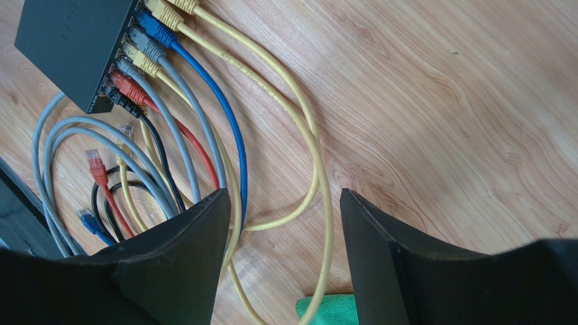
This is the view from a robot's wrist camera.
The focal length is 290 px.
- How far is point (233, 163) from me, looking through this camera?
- 10.4 inches
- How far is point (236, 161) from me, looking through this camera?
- 10.3 inches
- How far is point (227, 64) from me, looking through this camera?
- 9.3 inches
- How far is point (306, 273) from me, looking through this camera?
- 10.6 inches
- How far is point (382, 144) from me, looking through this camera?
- 8.2 inches
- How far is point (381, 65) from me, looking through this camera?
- 7.6 inches
